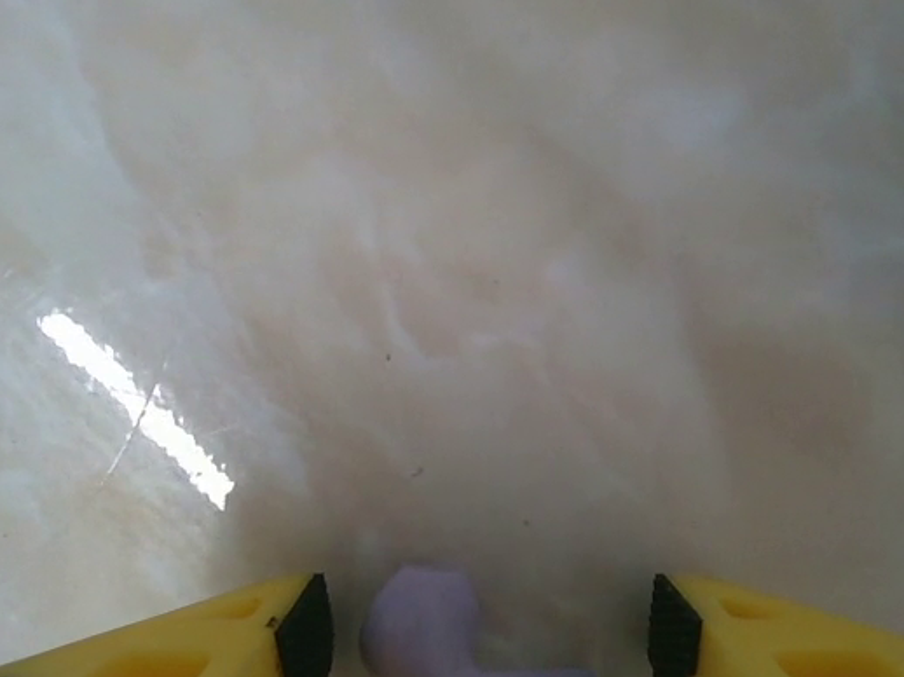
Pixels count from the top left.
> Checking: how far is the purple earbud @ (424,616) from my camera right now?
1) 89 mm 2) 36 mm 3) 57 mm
1
